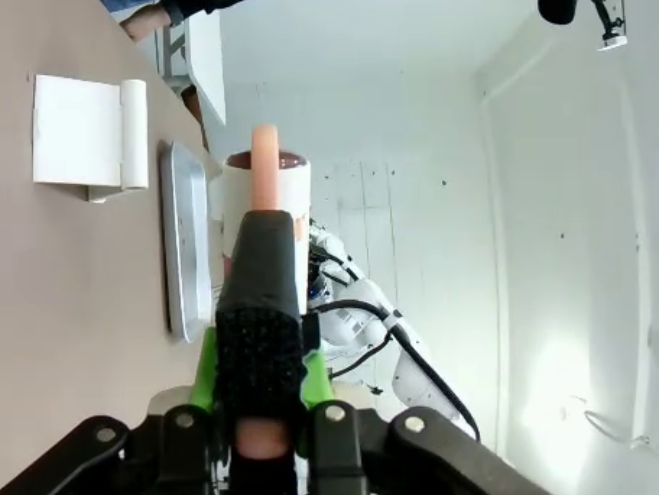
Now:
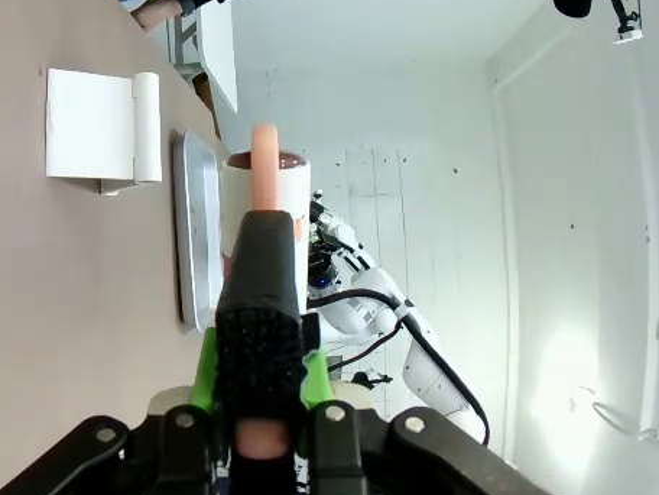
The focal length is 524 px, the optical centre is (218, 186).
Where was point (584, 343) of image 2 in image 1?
[575, 352]
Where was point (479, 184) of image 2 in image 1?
[467, 196]
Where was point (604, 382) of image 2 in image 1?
[596, 391]
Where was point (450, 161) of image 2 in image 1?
[438, 173]
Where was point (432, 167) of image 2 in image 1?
[421, 179]
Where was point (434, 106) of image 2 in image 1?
[422, 118]
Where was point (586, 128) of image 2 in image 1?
[574, 138]
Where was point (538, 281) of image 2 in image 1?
[528, 291]
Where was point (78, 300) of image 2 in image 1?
[66, 306]
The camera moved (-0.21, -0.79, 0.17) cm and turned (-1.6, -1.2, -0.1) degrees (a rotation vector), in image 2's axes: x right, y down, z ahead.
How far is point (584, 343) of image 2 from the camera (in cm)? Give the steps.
In image 1: (575, 352)
Lens distortion: too large to triangulate
Depth ≈ 241.3 cm
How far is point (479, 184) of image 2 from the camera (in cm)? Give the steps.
In image 1: (467, 196)
Lens distortion: too large to triangulate
Depth ≈ 377.0 cm
